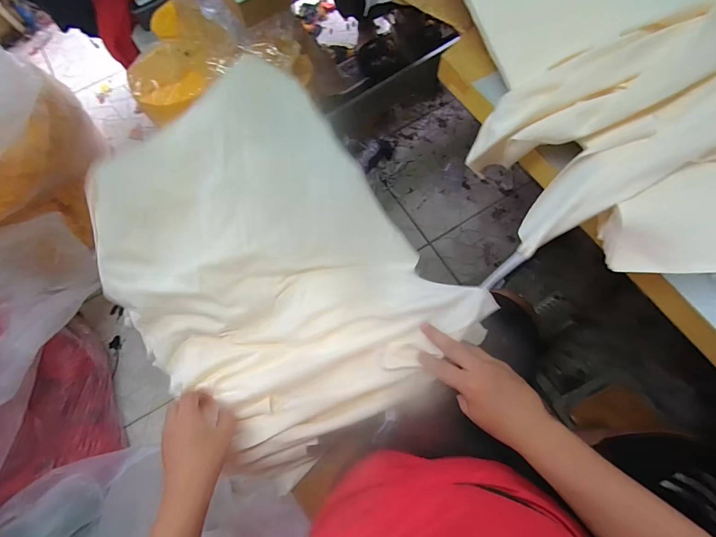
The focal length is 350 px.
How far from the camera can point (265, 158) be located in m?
0.545

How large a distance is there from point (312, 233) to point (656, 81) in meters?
0.427

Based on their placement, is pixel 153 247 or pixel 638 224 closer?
pixel 638 224

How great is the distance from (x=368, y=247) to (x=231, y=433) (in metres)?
0.316

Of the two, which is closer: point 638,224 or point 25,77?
point 638,224

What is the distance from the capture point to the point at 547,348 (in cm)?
95.1

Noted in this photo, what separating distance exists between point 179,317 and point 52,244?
654 millimetres

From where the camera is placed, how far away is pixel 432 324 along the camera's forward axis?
0.454 meters

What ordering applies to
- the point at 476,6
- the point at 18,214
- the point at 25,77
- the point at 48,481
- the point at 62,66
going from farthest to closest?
the point at 62,66 → the point at 18,214 → the point at 48,481 → the point at 25,77 → the point at 476,6

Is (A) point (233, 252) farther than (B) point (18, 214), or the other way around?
(B) point (18, 214)

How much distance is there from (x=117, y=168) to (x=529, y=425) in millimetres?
653

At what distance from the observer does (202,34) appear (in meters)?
0.568

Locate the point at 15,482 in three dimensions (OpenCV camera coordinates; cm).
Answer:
(-76.7, 48.1, 79.0)

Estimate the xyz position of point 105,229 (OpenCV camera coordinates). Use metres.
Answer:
(-0.388, -0.060, 0.542)

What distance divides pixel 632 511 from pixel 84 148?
1410 mm

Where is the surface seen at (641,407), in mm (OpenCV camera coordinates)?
(701, 343, 873)

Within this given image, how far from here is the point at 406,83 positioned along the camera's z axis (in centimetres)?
129.1

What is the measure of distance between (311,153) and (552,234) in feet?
1.154

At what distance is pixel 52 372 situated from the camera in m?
0.870

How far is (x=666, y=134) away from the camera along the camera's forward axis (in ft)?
1.010

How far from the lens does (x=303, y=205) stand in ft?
1.796

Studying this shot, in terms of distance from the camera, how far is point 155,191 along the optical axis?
541mm

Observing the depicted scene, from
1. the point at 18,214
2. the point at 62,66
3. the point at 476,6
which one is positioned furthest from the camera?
the point at 62,66
